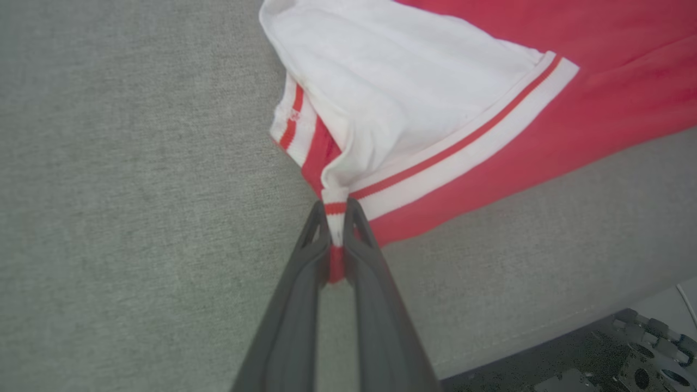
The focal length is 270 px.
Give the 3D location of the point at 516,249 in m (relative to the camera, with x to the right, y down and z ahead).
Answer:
(0.093, 0.034, 0.146)

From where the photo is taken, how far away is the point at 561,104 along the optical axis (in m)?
0.159

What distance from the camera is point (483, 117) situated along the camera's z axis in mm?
148

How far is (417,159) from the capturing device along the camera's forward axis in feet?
0.462

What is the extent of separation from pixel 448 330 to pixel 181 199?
0.497ft

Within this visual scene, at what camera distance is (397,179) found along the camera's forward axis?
13.8 centimetres

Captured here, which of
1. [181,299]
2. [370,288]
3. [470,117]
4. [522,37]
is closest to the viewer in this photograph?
[370,288]

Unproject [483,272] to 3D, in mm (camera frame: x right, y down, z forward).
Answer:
(72, 46, 143)

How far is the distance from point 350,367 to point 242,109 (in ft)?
0.465

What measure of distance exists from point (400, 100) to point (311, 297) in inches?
4.24

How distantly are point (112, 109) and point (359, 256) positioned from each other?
150 millimetres

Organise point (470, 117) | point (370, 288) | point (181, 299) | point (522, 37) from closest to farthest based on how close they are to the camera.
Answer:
point (370, 288)
point (181, 299)
point (470, 117)
point (522, 37)

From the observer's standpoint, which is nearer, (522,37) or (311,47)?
(311,47)

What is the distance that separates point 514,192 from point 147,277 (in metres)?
0.195

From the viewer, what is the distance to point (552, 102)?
0.157 metres

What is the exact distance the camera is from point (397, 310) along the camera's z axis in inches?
2.41

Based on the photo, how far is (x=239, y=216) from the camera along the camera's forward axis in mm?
131

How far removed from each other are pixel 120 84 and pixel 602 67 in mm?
293

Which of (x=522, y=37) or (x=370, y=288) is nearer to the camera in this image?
(x=370, y=288)

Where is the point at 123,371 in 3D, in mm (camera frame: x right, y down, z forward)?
(-104, 85, 115)

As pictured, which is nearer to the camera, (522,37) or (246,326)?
(246,326)

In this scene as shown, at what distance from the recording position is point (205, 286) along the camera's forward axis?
12.5 centimetres

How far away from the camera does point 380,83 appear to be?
14.1 cm
